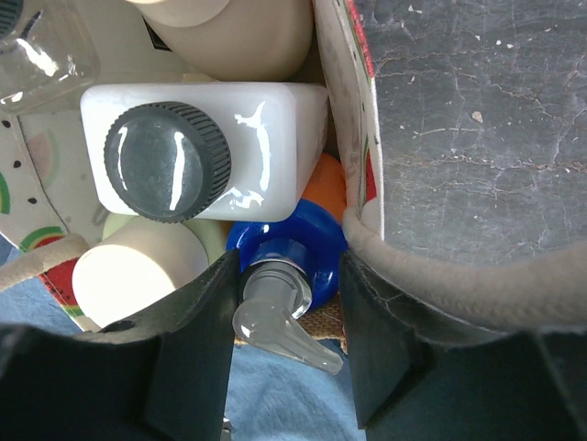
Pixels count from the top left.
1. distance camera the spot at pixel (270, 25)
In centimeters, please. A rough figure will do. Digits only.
14
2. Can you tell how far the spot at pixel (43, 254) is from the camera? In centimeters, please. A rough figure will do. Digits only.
16
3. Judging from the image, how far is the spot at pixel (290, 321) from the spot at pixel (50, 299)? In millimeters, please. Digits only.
214
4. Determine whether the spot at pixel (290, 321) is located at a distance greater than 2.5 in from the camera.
Yes
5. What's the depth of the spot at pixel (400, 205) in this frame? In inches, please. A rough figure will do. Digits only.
11
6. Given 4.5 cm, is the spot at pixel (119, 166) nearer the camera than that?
No
